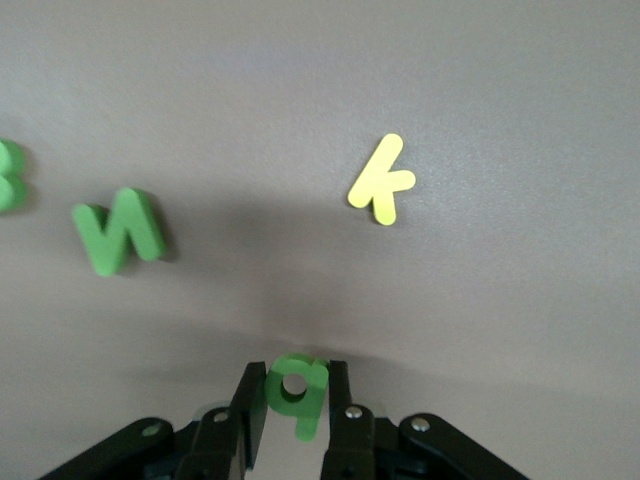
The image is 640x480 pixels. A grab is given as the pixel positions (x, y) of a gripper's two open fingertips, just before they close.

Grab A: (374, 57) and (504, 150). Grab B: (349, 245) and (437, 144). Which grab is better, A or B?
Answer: B

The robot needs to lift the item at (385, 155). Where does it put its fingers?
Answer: [[340, 153], [429, 204]]

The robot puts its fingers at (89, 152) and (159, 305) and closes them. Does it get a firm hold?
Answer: Yes

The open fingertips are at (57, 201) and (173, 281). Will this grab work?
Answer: Yes

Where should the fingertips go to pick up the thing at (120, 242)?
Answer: [[67, 251], [178, 211]]

